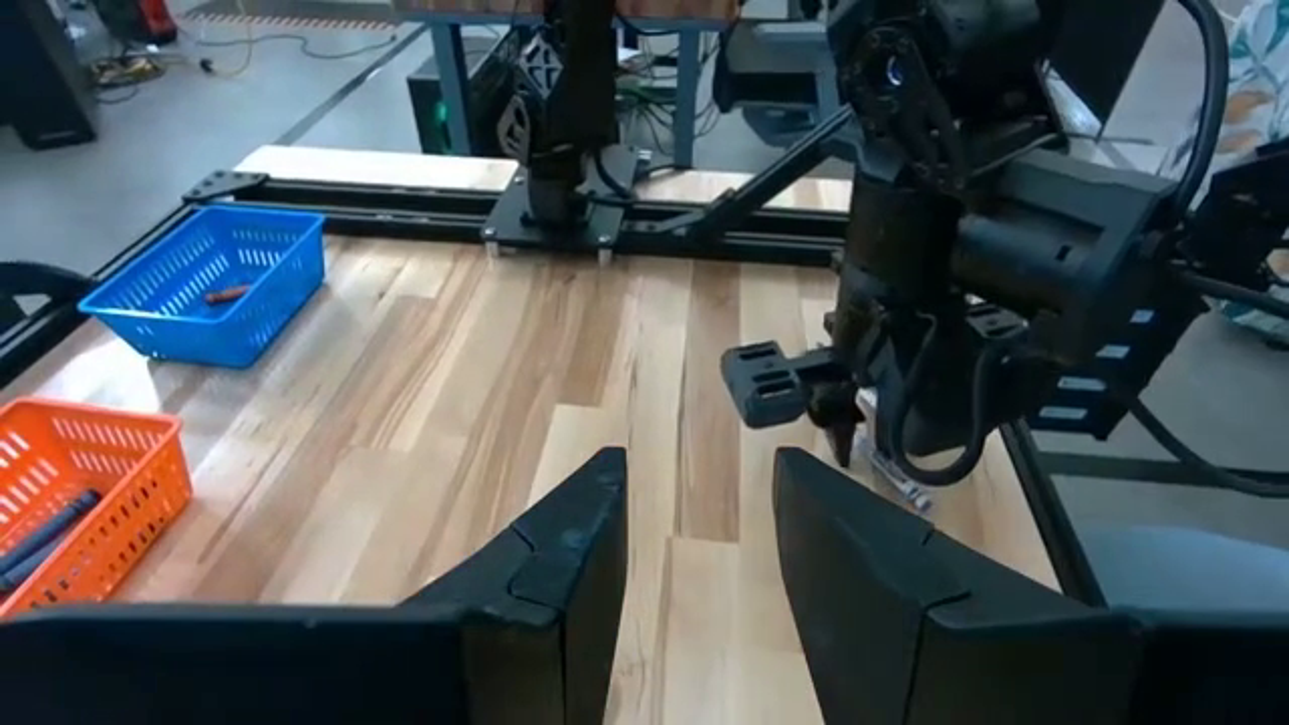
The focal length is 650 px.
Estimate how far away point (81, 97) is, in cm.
285.4
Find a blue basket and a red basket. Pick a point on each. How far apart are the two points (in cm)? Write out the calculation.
Blue basket: pixel (234, 248), depth ≈ 58.4 cm
Red basket: pixel (73, 446), depth ≈ 40.3 cm
Difference across the image ≈ 15.7 cm
Depth difference = 58.4 − 40.3 = 18.1 cm
Total distance = √(difference across the image² + depth difference²) = √(15.7² + 18.1²) = 24.0 cm
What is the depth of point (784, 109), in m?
1.853
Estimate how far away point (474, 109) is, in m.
1.682
